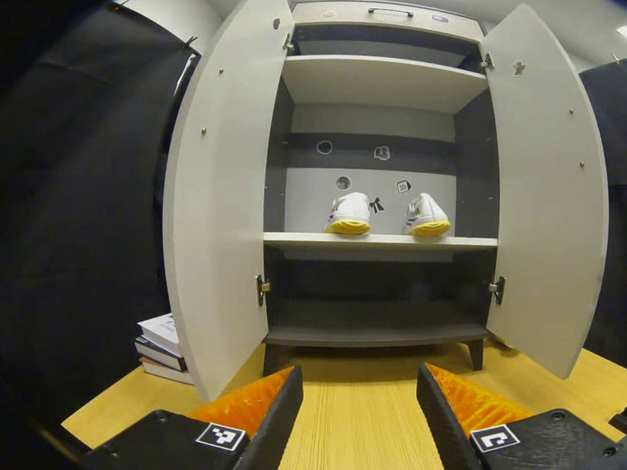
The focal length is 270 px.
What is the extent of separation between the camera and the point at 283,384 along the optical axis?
0.123 metres

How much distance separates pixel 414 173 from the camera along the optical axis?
710 mm

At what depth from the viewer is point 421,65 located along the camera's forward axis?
45.5 centimetres

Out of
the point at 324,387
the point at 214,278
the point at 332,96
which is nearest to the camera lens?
the point at 214,278

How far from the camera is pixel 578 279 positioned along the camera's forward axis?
22.1cm

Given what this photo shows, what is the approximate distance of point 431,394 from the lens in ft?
0.332

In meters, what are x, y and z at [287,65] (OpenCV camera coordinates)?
(-0.087, -0.451, 0.512)

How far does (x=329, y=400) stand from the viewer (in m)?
0.424

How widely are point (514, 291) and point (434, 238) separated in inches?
7.55

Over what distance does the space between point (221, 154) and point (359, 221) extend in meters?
0.245

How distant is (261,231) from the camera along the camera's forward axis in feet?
1.610

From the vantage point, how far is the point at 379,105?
692 mm

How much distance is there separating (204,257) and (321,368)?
1.424ft

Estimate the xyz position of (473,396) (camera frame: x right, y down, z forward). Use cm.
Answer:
(6.9, 8.4, 8.5)

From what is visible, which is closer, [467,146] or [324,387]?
[324,387]

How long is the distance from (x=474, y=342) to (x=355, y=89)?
2.537 ft

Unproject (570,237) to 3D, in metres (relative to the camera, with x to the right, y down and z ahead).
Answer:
(0.349, -0.005, 0.244)

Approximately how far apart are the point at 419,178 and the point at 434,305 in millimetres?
409

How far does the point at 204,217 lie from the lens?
289 mm

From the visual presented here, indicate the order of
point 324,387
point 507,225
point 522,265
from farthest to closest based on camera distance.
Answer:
point 324,387 → point 507,225 → point 522,265

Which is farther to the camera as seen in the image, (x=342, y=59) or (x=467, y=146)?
(x=467, y=146)

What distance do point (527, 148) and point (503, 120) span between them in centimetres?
11.4

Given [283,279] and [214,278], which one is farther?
[283,279]
